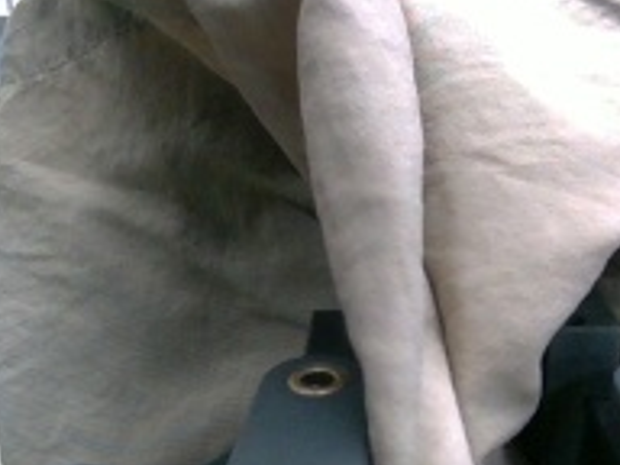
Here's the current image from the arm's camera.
Is pixel (82, 343) nearer than 9.4 centimeters to the camera or not?
A: Yes B: No

B: No

Checking: how far is pixel (395, 169) from my camera right now?
A: 2.3 centimeters B: 3.4 centimeters C: 7.4 centimeters D: 5.0 centimeters

C: 7.4 centimeters

How far is pixel (114, 405) from me, looking through this camera?
A: 12.0 centimeters B: 6.4 centimeters

A: 12.0 centimeters

Please report the distance between the lens and pixel (104, 334).
A: 5.9 centimeters B: 25.0 centimeters C: 2.9 centimeters D: 12.1 centimeters

D: 12.1 centimeters

